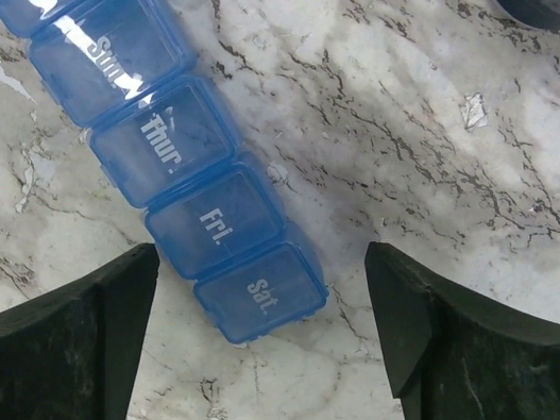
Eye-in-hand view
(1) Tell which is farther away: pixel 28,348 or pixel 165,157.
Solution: Pixel 165,157.
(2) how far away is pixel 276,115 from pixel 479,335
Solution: 9.3 centimetres.
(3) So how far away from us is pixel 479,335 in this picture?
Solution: 7.0 centimetres.
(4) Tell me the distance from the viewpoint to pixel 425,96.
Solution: 13.5 centimetres.
